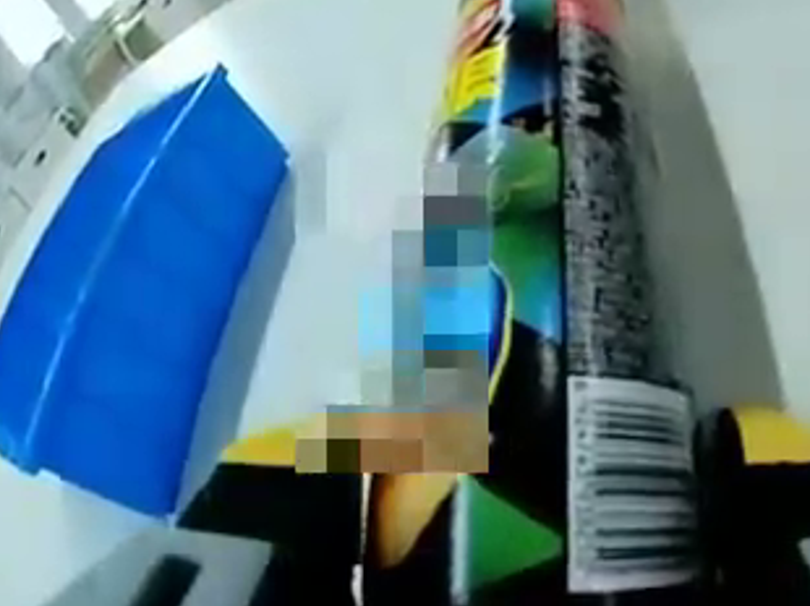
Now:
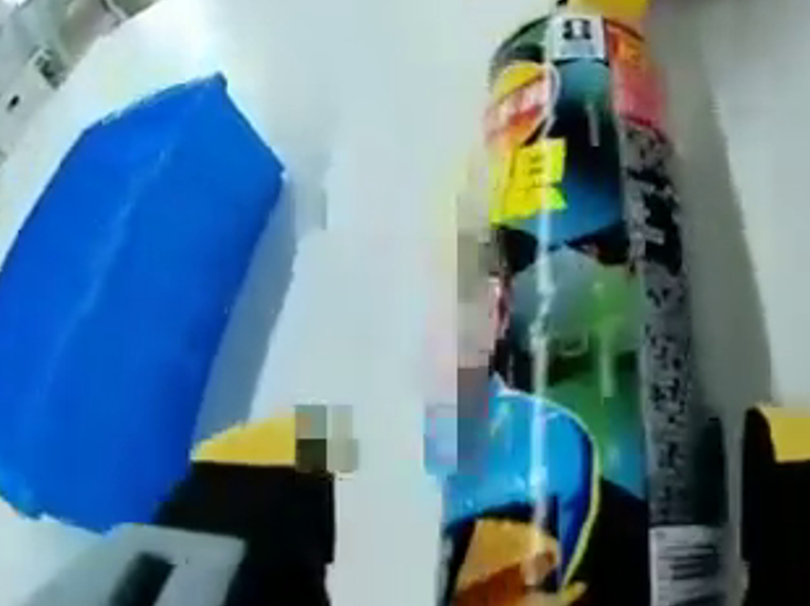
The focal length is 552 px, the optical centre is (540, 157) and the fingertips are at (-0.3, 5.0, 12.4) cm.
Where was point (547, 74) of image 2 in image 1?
[496, 0]
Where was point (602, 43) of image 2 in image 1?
out of view
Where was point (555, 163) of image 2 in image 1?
[494, 62]
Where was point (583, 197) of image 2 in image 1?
[519, 85]
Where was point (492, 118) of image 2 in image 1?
[453, 49]
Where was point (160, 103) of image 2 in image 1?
[167, 101]
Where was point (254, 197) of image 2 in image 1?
[260, 185]
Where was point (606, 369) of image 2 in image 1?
[531, 221]
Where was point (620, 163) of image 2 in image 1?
[558, 57]
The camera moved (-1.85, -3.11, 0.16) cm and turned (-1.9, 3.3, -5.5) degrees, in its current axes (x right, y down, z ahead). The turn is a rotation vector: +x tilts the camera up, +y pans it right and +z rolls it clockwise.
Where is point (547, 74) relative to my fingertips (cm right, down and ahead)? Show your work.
Match in image 1: (496, 0)
Lens distortion: small
Without the rotation = (496, 0) rotated by (1.9, -3.3, 5.5) degrees = (480, -26)
Shift in y = -26 − 74 = -100 px
Pixels from centre = -26 − 157 = -183 px
Depth = (focal length × move down − pixels from centre × move ahead) / shift = (552 × (-3.11) − (-183) × 0.16) / (-100) = (-1716.72 − (-29.28)) / (-100) = -1687.44 / (-100) = 16.9 cm
Right of the camera = (x − centre x) × depth / focal length = (547 − 540) × 16.9 / 552 = 0.2 cm
Down from the camera = (y − centre y) × depth / focal length = (74 − 157) × 16.9 / 552 = -2.5 cm
Offset = (right, down, depth) − fingertips = (0.2, -2.5, 16.9) − (-0.3, 5.0, 12.4) = (0.5, -7.5, 4.5) cm
Between the fingers? no
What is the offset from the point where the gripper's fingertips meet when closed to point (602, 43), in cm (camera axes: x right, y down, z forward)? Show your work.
Match in image 1: out of view, so can't triangulate
Estimated depth ≈ 17.2 cm
Right of the camera = (x − centre x) × depth / focal length = (602 − 540) × 17.2 / 552 = 1.9 cm
Down from the camera = (y − centre y) × depth / focal length = (43 − 157) × 17.2 / 552 = -3.6 cm
Offset = (right, down, depth) − fingertips = (1.9, -3.6, 17.2) − (-0.3, 5.0, 12.4) = (2.2, -8.6, 4.8) cm
Between the fingers? no
